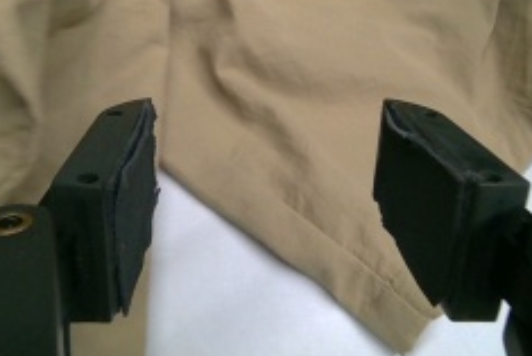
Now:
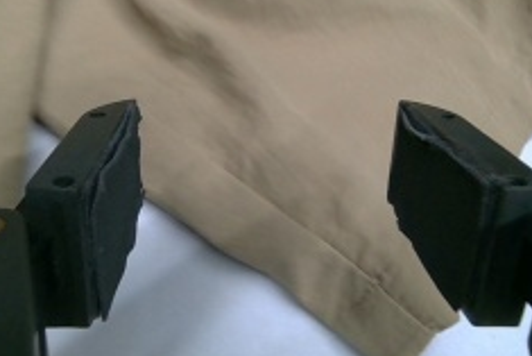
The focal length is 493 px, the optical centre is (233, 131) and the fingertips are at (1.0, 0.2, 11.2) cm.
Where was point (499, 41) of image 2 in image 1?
[483, 113]
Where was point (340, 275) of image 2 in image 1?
[364, 279]
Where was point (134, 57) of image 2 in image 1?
[219, 123]
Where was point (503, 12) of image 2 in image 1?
[487, 90]
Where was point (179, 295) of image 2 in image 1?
[255, 300]
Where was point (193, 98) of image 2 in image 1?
[262, 153]
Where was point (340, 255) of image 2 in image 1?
[364, 265]
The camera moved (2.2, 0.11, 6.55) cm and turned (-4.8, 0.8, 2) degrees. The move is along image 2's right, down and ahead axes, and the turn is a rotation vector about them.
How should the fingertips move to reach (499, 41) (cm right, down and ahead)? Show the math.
In image 1: (483, 113)
Lens distortion: small
Corrected for the turn = (483, 113) rotated by (4.8, -0.8, -2) degrees = (475, 63)
Disparity in x = 475 - 499 = -24 px
Pixels from centre = 475 - 233 = 242 px
Depth = (focal length * move right - pixels from centre * move ahead) / disparity = (493 * 2.2 - 242 * 6.55) / (-24) = (1084.6 - 1585.1) / (-24) = -500.5 / (-24) = 20.9 cm
Right of the camera = (x - centre x) * depth / focal length = (499 - 233) * 20.9 / 493 = 11.3 cm
Down from the camera = (y - centre y) * depth / focal length = (41 - 131) * 20.9 / 493 = -3.8 cm
Offset = (right, down, depth) - fingertips = (11.3, -3.8, 20.9) - (1.0, 0.2, 11.2) = (10.3, -4.0, 9.7) cm
Would closing now pinch that exact spot? no
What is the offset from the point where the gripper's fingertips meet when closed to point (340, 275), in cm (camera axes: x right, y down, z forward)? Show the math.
In image 1: (364, 279)
Lens distortion: small
Corrected for the turn = (364, 279) rotated by (4.8, -0.8, -2) degrees = (358, 230)
Disparity in y = 230 - 275 = -45 px
Pixels from centre = 230 - 131 = 99 px
Depth = (focal length * move down - pixels from centre * move ahead) / disparity = (493 * 0.11 - 99 * 6.55) / (-45) = (54.23 - 648.45) / (-45) = -594.22 / (-45) = 13.2 cm
Right of the camera = (x - centre x) * depth / focal length = (340 - 233) * 13.2 / 493 = 2.9 cm
Down from the camera = (y - centre y) * depth / focal length = (275 - 131) * 13.2 / 493 = 3.9 cm
Offset = (right, down, depth) - fingertips = (2.9, 3.9, 13.2) - (1.0, 0.2, 11.2) = (1.9, 3.7, 2.0) cm
Would closing now pinch that exact spot? no
